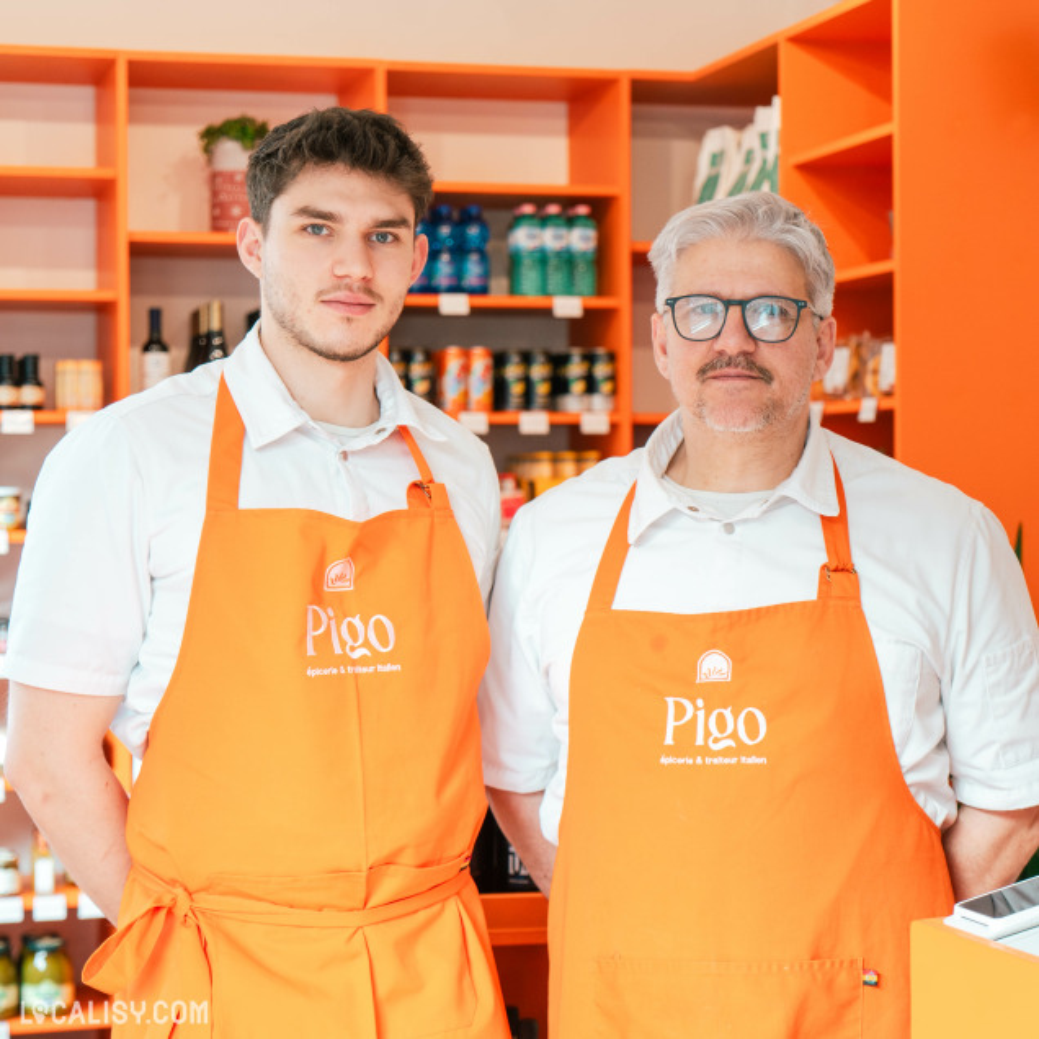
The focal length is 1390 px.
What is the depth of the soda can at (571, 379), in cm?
445.3
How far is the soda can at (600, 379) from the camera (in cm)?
446.1
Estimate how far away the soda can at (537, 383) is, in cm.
447.7
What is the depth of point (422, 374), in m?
4.336
